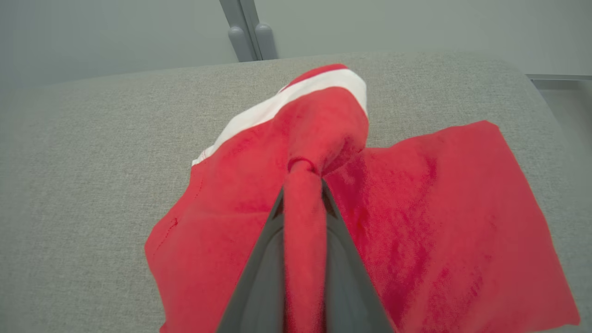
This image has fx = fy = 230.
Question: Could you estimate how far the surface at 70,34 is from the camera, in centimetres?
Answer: 51.2 centimetres

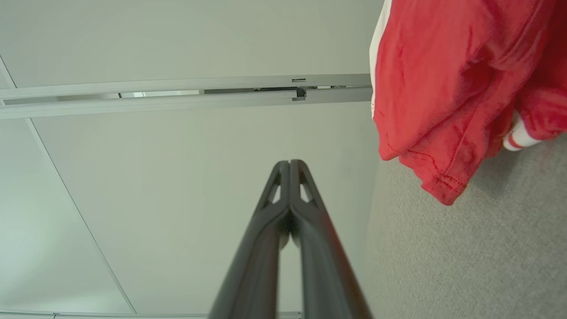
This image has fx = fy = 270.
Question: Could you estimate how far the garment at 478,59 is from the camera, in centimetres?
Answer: 11.0 centimetres

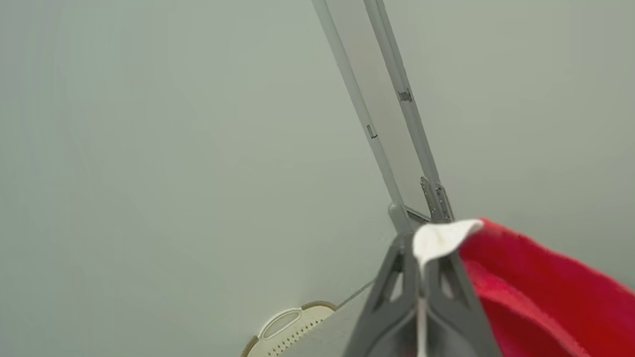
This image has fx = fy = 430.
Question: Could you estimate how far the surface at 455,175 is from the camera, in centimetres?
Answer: 97.6 centimetres

